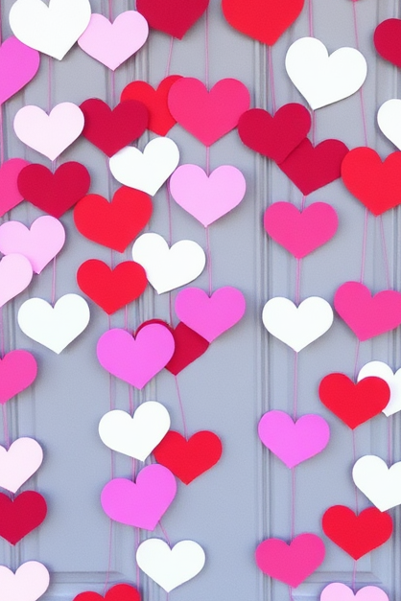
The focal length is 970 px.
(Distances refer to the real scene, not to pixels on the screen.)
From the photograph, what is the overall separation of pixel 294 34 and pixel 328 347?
0.47 meters

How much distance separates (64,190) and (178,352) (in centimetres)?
30

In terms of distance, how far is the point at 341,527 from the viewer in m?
1.49

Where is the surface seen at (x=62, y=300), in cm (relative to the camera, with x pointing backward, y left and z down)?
(-146, 21, 0)

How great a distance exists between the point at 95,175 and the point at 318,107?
1.14 feet

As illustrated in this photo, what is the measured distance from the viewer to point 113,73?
1.45m

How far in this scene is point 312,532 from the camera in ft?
4.96

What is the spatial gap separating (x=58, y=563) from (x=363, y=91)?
2.83ft

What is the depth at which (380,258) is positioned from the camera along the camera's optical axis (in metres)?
1.47

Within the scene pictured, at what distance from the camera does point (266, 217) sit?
1.45m

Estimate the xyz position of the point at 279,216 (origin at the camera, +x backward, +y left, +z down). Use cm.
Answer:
(-144, -12, -12)

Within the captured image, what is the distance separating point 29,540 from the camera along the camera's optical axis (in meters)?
1.51

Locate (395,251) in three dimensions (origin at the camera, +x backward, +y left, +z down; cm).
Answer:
(-147, -29, -7)

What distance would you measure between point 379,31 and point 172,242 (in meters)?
0.43

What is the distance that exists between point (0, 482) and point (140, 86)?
2.09 feet

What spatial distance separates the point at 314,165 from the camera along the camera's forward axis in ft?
4.72

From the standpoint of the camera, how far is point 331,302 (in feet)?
4.86

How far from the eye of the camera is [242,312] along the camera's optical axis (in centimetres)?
146
